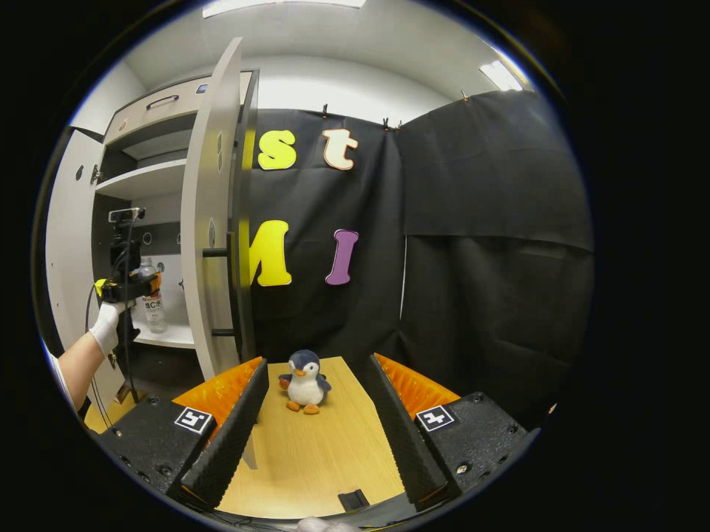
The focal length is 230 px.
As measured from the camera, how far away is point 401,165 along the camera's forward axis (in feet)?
3.48

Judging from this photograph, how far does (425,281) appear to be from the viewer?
3.428 feet

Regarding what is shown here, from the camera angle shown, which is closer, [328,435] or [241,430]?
[241,430]

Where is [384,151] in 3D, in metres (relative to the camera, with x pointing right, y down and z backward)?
(0.194, -0.695, -1.028)

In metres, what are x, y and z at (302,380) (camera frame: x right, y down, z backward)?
(-0.136, 0.373, -0.550)

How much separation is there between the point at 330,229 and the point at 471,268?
644 millimetres

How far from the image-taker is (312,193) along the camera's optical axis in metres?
0.90

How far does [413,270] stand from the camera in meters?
1.10

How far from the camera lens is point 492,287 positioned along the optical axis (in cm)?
76.0

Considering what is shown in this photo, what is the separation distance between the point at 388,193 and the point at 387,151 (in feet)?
0.94

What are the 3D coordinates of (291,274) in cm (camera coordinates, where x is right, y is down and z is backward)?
(-26.6, 4.0, -92.6)

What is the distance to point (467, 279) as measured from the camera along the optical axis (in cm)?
86.5

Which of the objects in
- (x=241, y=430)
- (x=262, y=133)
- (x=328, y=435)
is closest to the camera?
(x=241, y=430)

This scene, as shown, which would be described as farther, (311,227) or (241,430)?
(311,227)

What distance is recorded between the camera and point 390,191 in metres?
1.06

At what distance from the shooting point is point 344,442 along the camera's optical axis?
398mm

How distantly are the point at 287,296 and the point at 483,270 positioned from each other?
84.9 centimetres

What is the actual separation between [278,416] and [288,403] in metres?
0.06

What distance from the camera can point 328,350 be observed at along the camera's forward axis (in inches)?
42.42

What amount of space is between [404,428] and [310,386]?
1.945 ft

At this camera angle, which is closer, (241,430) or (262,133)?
(241,430)

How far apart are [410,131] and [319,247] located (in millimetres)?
899

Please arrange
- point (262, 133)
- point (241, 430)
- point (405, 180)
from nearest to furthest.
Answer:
point (241, 430)
point (262, 133)
point (405, 180)
